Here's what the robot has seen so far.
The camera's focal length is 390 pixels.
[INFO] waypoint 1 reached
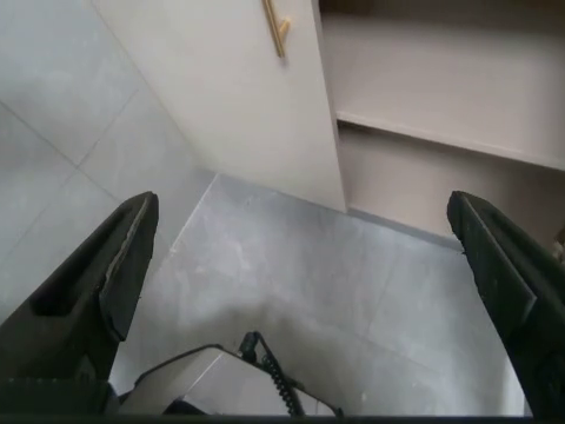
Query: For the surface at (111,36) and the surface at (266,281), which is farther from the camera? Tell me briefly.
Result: The surface at (266,281) is farther.
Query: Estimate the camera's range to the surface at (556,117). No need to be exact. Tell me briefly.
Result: About 504 mm.
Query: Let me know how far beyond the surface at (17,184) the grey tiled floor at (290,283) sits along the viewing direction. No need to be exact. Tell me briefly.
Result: About 299 mm further away.
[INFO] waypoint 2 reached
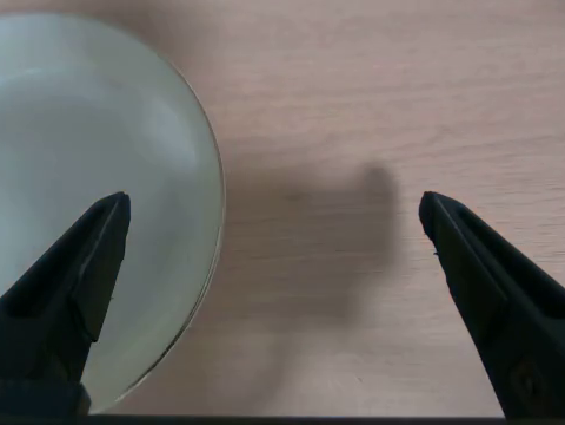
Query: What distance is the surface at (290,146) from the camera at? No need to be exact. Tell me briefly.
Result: It's 148 mm away.
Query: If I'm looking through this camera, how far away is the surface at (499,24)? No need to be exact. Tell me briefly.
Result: Close to 163 mm.
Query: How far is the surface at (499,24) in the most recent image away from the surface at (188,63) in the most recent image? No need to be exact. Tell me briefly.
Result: Looks like 127 mm.
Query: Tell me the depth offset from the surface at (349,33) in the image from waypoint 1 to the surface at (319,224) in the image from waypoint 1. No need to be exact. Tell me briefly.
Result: 309 mm farther.
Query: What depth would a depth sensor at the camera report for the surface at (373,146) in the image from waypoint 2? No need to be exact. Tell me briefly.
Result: That's 148 mm.
